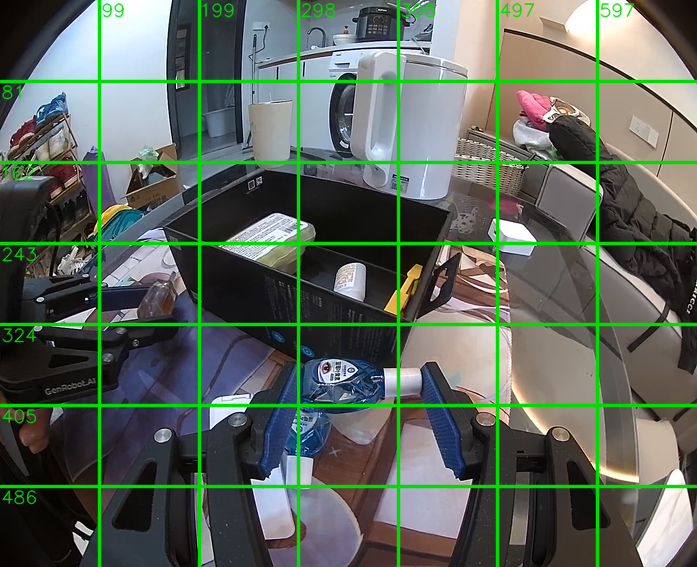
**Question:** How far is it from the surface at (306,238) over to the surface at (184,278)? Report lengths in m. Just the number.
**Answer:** 0.106

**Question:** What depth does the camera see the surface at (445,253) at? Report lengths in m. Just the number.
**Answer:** 0.271

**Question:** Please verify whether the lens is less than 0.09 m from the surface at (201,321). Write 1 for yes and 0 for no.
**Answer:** 0

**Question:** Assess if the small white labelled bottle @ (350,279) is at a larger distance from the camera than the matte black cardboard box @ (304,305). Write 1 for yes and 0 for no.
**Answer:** 1

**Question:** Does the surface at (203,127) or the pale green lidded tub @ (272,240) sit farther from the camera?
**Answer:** surface at (203,127)

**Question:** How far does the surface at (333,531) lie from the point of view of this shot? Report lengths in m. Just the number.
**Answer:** 0.098

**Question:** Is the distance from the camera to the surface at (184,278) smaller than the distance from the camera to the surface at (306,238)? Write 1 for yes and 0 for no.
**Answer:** 1

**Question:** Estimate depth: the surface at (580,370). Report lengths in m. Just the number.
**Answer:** 0.181

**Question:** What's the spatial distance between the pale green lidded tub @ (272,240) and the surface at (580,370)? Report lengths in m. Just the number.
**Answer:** 0.295

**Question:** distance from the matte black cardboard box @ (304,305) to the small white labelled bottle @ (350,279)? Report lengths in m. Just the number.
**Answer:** 0.075

